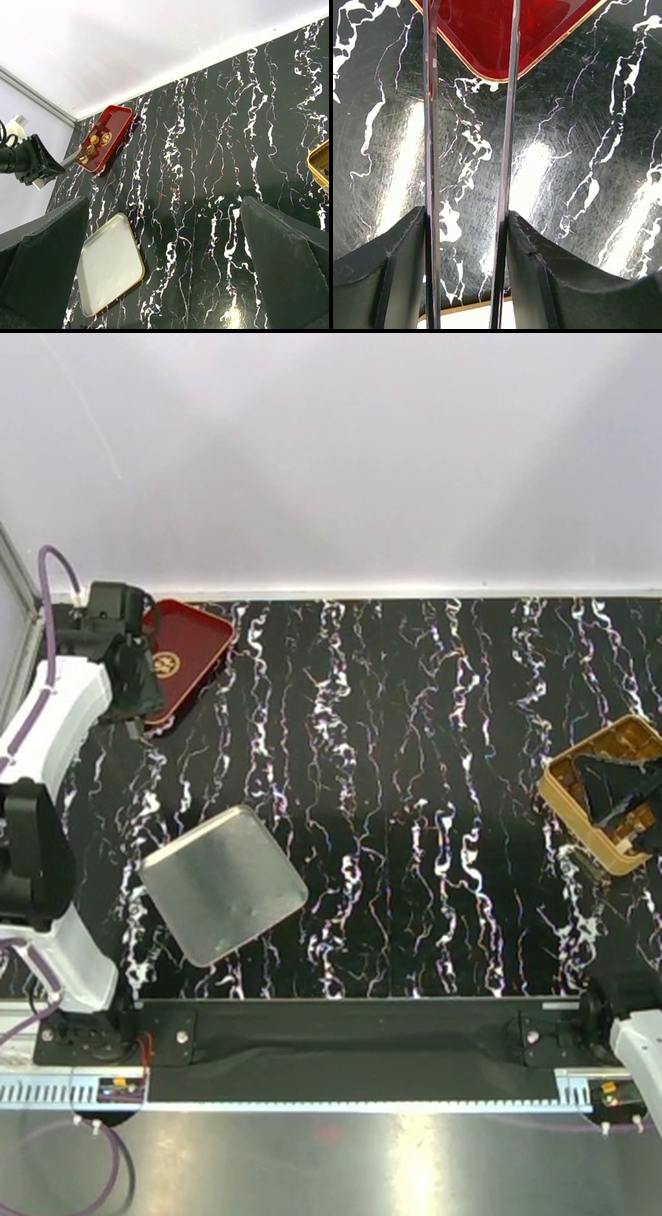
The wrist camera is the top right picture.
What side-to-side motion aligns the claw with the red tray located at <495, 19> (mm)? It comes to 19 millimetres right.
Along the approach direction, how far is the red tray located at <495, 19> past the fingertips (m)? Estimated 0.162 metres.
